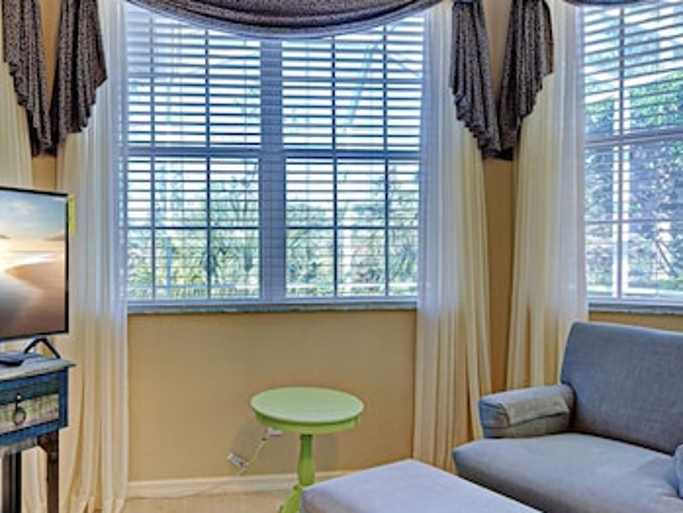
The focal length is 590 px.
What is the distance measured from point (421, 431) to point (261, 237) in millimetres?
1280

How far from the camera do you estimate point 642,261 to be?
2.90 m

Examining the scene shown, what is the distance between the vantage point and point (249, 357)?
9.58 ft

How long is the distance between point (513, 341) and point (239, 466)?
1.52 metres

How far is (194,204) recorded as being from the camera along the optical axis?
2906mm

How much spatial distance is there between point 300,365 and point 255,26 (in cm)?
164

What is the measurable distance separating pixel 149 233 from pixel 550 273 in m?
1.94

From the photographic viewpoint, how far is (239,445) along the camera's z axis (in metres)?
2.91

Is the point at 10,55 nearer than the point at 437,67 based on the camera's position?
Yes

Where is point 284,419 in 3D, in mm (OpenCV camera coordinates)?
(-228, 648, 2287)

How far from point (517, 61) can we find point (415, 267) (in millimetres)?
1094

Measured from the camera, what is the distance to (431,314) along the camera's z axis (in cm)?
303

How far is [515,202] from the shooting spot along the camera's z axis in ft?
10.2

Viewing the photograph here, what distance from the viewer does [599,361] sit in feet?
8.35

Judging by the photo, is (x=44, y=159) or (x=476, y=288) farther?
(x=476, y=288)

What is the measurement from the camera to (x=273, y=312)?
9.62 feet

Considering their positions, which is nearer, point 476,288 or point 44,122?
point 44,122

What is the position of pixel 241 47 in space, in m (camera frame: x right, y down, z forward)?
(-0.50, -1.01, 2.98)

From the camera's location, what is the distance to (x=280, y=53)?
3.03 metres

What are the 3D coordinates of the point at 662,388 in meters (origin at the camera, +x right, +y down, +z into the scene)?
(1.19, 0.51, 2.33)

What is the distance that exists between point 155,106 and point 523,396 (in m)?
2.13
